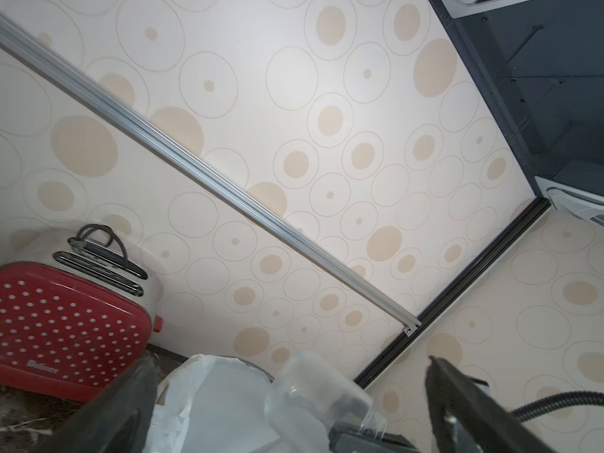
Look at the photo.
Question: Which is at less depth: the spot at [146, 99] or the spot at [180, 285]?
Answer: The spot at [146, 99]

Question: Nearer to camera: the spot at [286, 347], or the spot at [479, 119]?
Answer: The spot at [479, 119]

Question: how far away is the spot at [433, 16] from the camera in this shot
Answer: 555mm

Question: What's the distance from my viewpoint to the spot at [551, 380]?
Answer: 654mm

